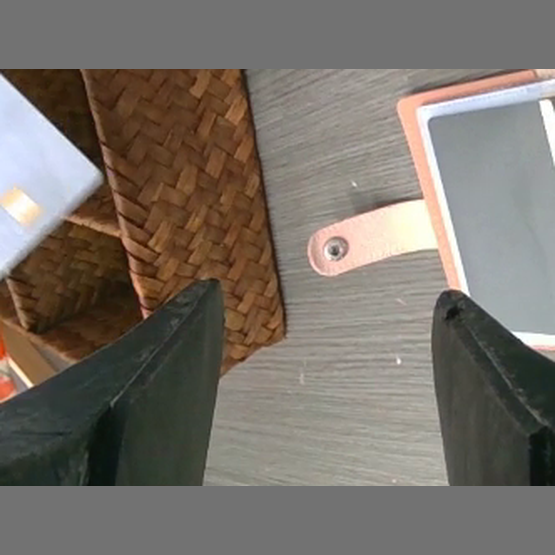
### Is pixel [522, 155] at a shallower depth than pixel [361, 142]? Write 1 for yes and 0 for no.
1

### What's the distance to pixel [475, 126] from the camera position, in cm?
The camera is 24.9 cm from pixel [475, 126].

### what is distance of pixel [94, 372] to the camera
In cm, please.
10.0 cm, roughly.

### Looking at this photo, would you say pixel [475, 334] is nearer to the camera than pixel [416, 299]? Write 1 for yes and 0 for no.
1

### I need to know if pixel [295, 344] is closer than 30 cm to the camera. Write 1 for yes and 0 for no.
0

